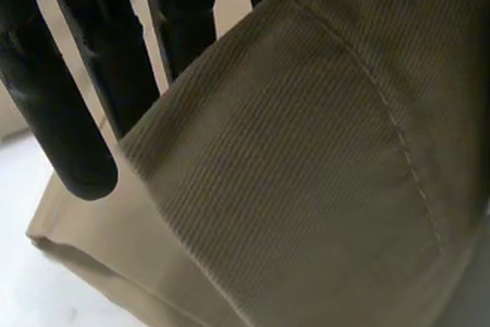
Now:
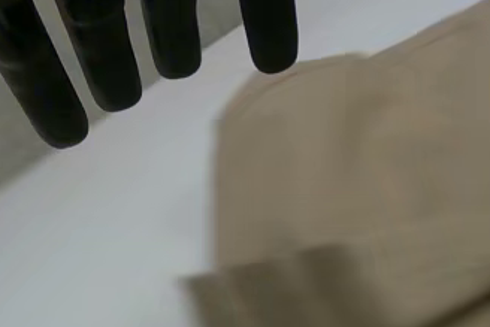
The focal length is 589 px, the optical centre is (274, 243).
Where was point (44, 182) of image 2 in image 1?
out of view
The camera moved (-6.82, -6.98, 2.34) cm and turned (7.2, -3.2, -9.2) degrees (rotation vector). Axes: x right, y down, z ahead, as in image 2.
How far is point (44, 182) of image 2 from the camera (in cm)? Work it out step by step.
Same point in image 1: out of view, so can't triangulate
Depth ≈ 60.0 cm
